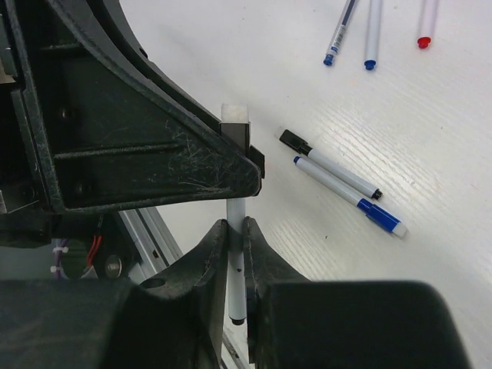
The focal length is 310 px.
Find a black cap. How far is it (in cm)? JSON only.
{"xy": [289, 138], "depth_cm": 28.2}
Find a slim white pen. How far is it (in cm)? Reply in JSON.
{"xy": [377, 24], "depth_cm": 26.4}
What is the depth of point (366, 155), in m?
0.26
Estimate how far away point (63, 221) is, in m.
0.36
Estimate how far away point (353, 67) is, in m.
0.27
